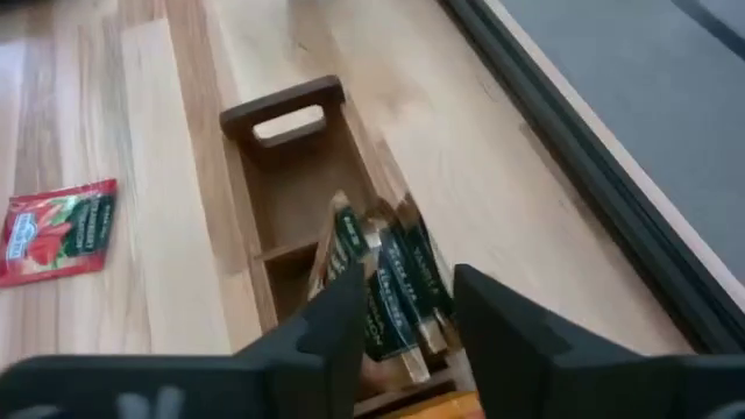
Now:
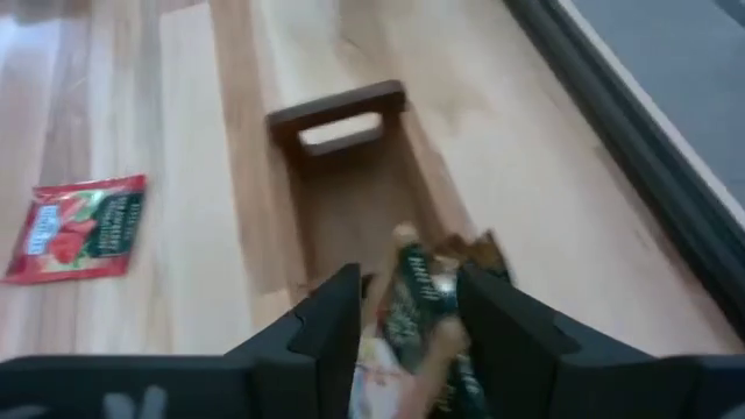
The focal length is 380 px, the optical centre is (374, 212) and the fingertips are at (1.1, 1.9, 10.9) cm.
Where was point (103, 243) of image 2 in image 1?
[79, 243]
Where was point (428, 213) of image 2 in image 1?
[370, 191]
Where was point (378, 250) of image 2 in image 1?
[323, 221]
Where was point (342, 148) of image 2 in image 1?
[292, 139]
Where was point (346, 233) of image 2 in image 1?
[299, 214]
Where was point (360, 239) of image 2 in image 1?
[312, 218]
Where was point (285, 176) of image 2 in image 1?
[241, 166]
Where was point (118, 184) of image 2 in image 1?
[90, 189]
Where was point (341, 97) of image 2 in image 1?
[285, 92]
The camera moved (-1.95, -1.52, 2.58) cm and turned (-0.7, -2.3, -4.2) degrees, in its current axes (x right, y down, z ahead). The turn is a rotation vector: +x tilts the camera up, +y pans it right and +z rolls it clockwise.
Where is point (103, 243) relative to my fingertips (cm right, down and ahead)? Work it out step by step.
Match in image 1: (79, 243)
Lens distortion: small
Without the rotation = (79, 243) rotated by (0.7, 2.3, 4.2) degrees = (102, 217)
Disparity in y = 217 - 243 = -26 px
Pixels from centre = 217 - 212 = 5 px
Depth = (focal length · move down - pixels from centre · move ahead) / disparity = (380 · (-1.52) - 5 · 2.58) / (-26) = (-577.6 - 12.9) / (-26) = -590.5 / (-26) = 22.7 cm
Right of the camera ≈ -16.4 cm
Down from the camera ≈ 1.9 cm
Offset = (right, down, depth) - fingertips = (-16.4, 1.9, 22.7) - (1.1, 1.9, 10.9) = (-17.5, 0.0, 11.8) cm
Between the fingers? no
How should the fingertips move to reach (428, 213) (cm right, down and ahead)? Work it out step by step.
Match in image 1: (370, 191)
Lens distortion: small
Without the rotation = (370, 191) rotated by (0.7, 2.3, 4.2) degrees = (387, 187)
Disparity in x = 387 - 428 = -41 px
Pixels from centre = 387 - 374 = 13 px
Depth = (focal length · move right - pixels from centre · move ahead) / disparity = (380 · (-1.95) - 13 · 2.58) / (-41) = (-741 - 33.54) / (-41) = -774.54 / (-41) = 18.9 cm
Right of the camera = (x - centre x) · depth / focal length = (428 - 374) · 18.9 / 380 = 2.7 cm
Down from the camera = (y - centre y) · depth / focal length = (213 - 212) · 18.9 / 380 = 0.0 cm
Offset = (right, down, depth) - fingertips = (2.7, 0.0, 18.9) - (1.1, 1.9, 10.9) = (1.6, -1.9, 8.0) cm
Between the fingers? no
